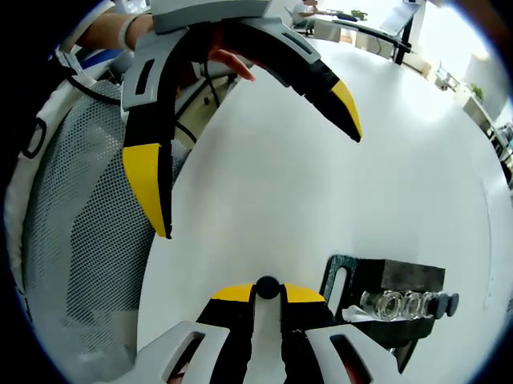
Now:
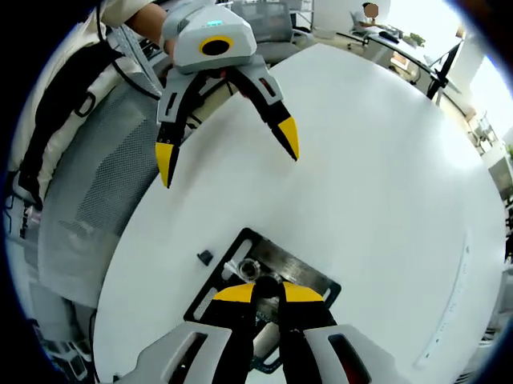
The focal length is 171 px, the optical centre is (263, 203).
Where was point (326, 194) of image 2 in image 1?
[389, 182]
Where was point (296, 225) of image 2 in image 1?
[379, 228]
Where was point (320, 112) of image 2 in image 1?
hidden
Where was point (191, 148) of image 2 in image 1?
[197, 171]
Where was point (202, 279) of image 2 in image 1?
hidden
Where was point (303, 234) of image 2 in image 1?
[388, 235]
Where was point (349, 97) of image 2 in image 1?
[349, 78]
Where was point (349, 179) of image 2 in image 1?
[398, 160]
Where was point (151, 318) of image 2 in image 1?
out of view
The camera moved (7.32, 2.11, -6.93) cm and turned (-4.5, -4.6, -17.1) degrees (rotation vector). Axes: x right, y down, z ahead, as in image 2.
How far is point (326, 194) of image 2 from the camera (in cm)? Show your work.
Match in image 1: (389, 182)
Lens distortion: too large to triangulate
Depth: about 20.9 cm
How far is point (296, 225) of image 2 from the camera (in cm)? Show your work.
Match in image 1: (379, 228)
Lens distortion: too large to triangulate
Depth: about 20.0 cm
